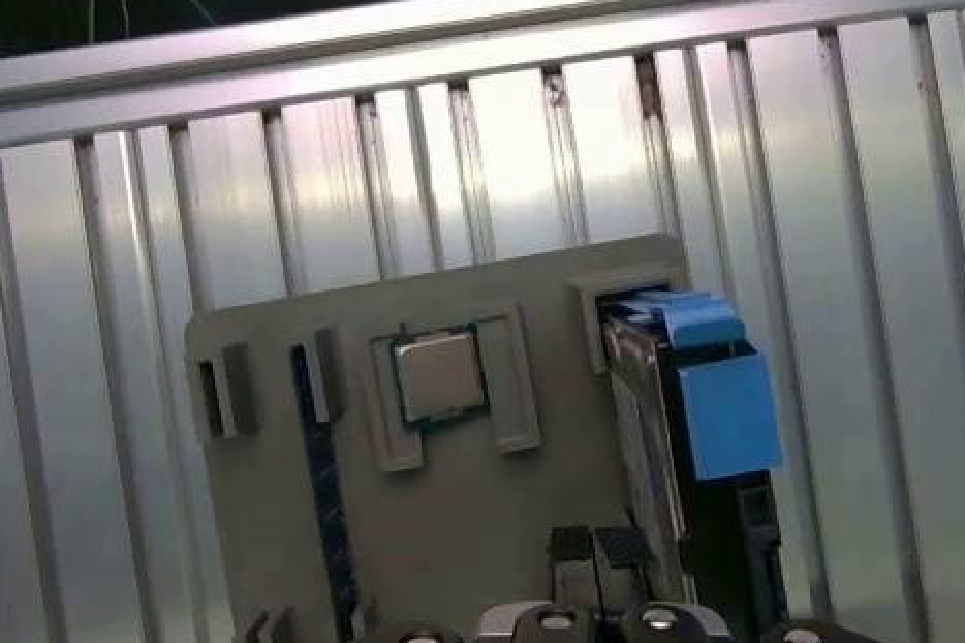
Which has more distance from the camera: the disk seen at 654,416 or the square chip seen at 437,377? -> square chip
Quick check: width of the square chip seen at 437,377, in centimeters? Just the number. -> 3.1
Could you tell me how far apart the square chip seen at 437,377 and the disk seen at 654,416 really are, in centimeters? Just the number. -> 13.9
